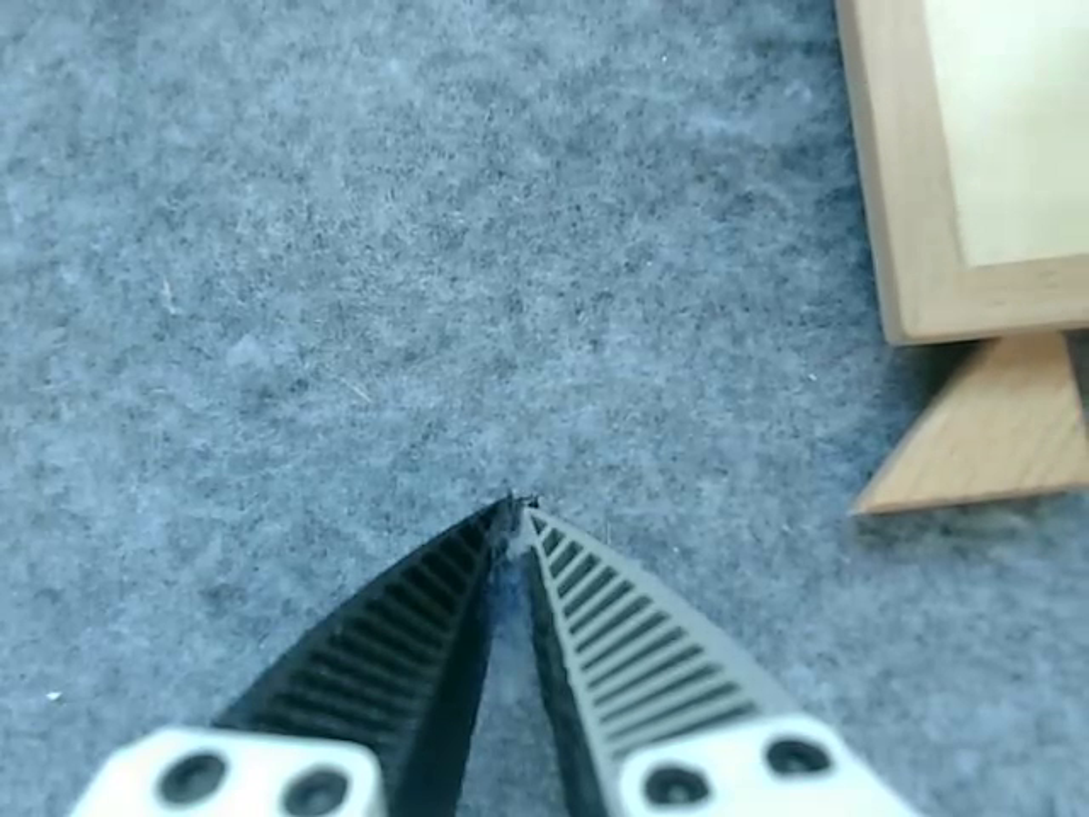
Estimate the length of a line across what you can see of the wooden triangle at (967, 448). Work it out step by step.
Real size: about 1.9 cm
Edge pixels: (959, 373), (974, 500)
Size in pixels = sqrt((974 - 959)^2 + (500 - 373)^2) = 128 px
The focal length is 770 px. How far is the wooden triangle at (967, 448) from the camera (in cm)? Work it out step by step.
Depth = focal length * real size / size in pixels = 770 * 1.9 / 128 = 11.4 cm
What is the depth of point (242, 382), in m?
0.14
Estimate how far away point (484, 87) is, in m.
0.14
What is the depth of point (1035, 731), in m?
0.12
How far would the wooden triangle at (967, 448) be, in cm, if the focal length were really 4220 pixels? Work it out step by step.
Depth = focal length * real size / size in pixels = 4220 * 1.9 / 128 = 62.6 cm
